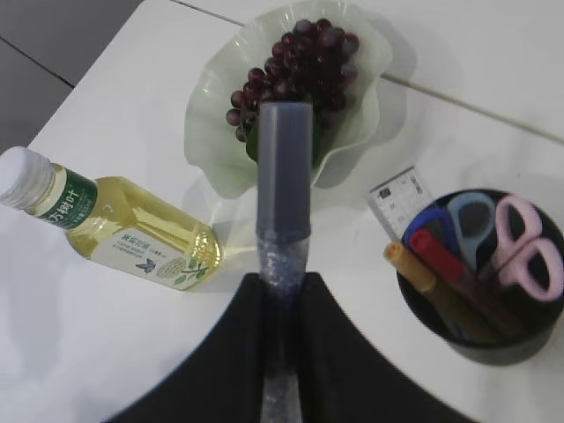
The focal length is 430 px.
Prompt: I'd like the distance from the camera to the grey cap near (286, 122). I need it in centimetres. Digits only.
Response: 9.8

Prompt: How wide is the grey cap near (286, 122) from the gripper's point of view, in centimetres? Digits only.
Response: 1.2

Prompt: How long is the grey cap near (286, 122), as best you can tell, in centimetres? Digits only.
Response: 3.3

